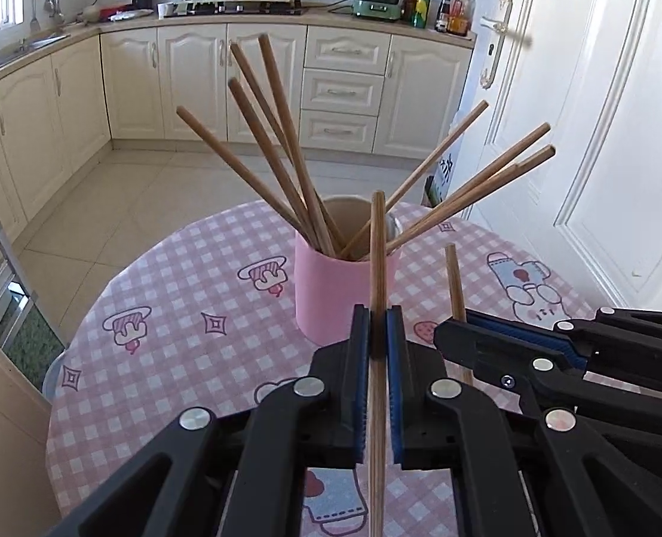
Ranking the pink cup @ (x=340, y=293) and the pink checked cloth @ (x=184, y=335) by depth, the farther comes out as the pink checked cloth.
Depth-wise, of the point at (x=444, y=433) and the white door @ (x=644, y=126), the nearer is the point at (x=444, y=433).
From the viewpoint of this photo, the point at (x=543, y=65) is 21.0 inches away.
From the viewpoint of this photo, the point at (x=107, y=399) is 10.0 inches away.
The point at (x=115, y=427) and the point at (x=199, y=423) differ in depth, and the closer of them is the point at (x=199, y=423).
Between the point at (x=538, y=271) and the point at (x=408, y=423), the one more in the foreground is the point at (x=408, y=423).
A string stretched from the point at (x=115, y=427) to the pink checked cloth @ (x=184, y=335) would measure 4.3 inches.
